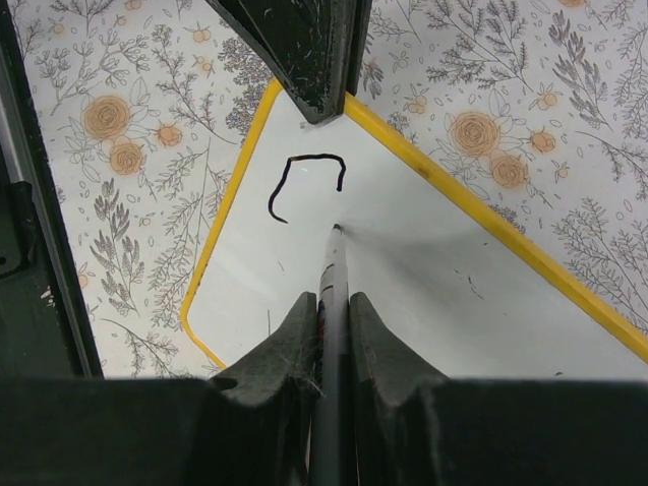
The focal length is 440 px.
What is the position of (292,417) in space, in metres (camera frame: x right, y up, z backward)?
(-0.005, -0.027, -0.068)

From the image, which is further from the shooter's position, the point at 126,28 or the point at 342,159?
the point at 126,28

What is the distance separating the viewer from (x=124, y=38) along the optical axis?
0.383 metres

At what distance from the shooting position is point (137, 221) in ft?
1.155

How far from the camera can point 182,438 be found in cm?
3.2

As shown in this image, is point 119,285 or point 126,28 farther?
point 126,28

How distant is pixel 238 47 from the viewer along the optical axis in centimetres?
37.8

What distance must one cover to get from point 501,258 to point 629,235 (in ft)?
0.808

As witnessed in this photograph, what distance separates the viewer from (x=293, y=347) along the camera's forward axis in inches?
3.77

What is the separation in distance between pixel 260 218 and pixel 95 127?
233mm

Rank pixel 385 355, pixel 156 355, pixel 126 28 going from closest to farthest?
pixel 385 355, pixel 156 355, pixel 126 28

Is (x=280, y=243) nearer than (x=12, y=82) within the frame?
Yes

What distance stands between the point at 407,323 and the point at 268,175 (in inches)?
3.68

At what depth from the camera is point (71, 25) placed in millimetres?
387

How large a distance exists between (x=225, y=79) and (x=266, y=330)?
0.225 metres

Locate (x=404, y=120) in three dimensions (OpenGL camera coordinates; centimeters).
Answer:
(6.6, 10.0, -36.0)

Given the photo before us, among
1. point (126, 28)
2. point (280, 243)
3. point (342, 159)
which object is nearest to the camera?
point (342, 159)

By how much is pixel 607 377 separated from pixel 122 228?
1.094 feet

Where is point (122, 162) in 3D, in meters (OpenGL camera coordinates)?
(-0.164, 0.066, -0.362)

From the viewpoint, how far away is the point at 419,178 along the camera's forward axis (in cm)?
16.5

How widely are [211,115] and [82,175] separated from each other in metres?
0.115

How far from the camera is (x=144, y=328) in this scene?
1.103 ft

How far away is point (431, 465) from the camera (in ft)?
0.112
